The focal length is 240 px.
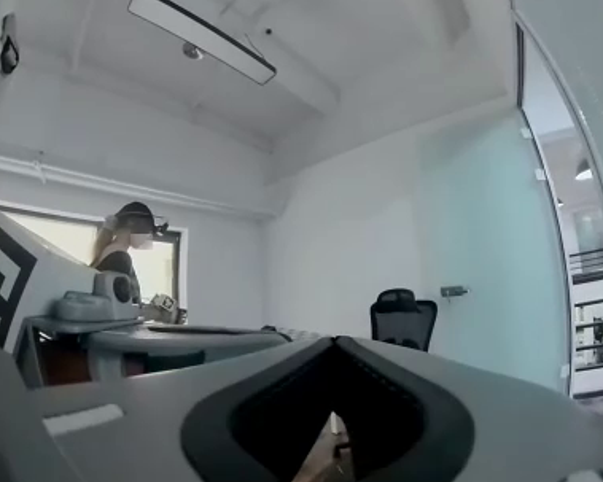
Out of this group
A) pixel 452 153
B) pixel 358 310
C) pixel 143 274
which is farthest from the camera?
pixel 143 274

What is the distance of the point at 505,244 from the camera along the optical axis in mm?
1380

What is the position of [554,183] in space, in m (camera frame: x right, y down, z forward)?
(2.042, -0.431, 1.253)

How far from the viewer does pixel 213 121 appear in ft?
9.212

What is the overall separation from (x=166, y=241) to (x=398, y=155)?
2798 mm

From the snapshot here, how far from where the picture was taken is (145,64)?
197.2 cm

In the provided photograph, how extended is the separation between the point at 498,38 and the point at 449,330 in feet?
7.606

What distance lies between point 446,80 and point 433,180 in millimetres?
1130

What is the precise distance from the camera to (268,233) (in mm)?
3275

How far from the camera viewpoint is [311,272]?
266.2 cm

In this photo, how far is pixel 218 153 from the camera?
281.3cm

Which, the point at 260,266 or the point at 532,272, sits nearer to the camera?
the point at 532,272

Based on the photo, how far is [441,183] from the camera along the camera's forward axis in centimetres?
176.8

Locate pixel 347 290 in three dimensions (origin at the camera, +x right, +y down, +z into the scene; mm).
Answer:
(447, 493, 2303)

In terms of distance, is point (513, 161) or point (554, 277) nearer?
point (554, 277)

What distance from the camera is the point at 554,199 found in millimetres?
1127

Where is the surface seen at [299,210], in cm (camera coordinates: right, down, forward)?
(-2.3, -37.0, 290.4)

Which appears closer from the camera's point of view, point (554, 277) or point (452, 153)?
point (554, 277)

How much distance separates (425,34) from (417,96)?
2.620 feet

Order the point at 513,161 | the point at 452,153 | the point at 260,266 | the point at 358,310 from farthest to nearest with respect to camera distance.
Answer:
1. the point at 260,266
2. the point at 358,310
3. the point at 452,153
4. the point at 513,161

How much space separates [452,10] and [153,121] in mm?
3436

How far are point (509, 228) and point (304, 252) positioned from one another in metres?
2.070

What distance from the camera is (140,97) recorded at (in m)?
2.205
